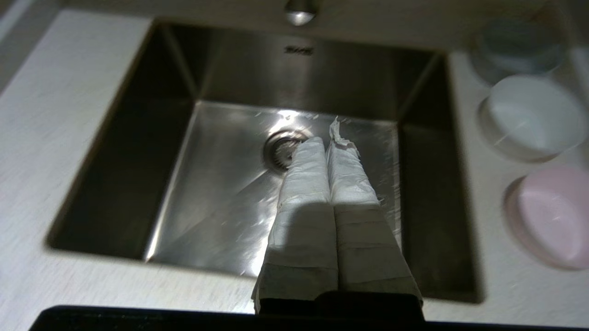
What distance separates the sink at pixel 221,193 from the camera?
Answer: 60.9 cm
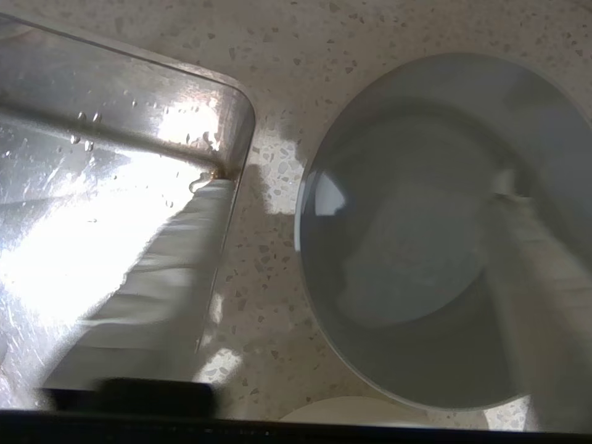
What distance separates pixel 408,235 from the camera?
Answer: 21.0 cm
